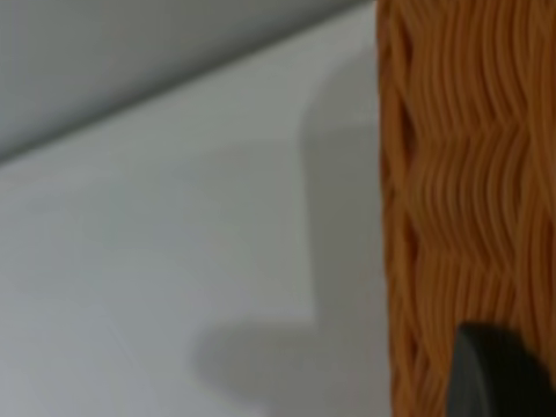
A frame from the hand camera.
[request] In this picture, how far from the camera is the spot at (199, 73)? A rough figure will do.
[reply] 16 in.
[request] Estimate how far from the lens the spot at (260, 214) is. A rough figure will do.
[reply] 15 in.
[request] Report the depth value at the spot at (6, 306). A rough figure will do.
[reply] 14 in.
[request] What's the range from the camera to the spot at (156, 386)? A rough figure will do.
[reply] 14 in.
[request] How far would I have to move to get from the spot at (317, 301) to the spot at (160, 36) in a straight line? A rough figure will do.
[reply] 7 in.
